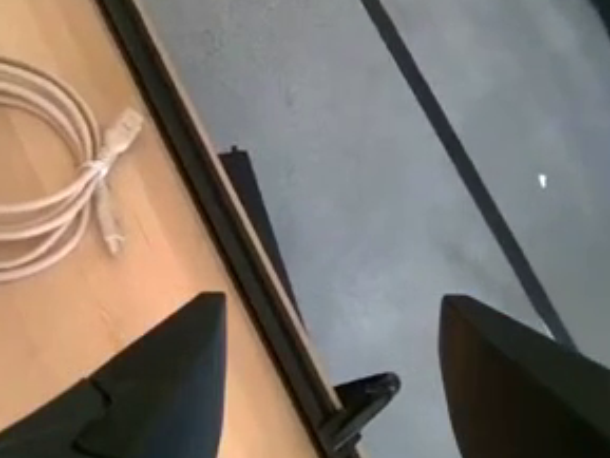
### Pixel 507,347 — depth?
0.09 metres

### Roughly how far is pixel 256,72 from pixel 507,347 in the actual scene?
1.65 metres

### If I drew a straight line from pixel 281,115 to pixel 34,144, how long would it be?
1.24 metres

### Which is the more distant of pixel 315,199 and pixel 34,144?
pixel 315,199

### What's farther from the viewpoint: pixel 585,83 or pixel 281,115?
pixel 585,83

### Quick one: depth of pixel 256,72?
1.68 metres

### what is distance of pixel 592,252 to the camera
2.10 metres

